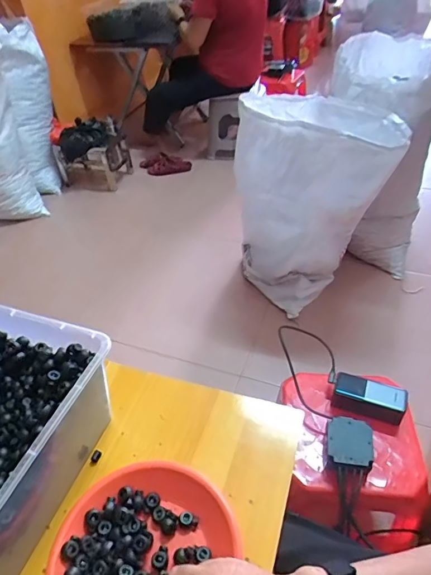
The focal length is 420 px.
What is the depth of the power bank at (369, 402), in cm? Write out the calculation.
Opposite edges: (333, 388), (407, 409)
Actual span ~ 14.8 cm
Span in the image = sqrt((407 - 333)**2 + (409 - 388)**2) = 77 px
Distance from the camera = focal length * actual span / span in the image = 420 * 14.8 / 77 = 80.7 cm
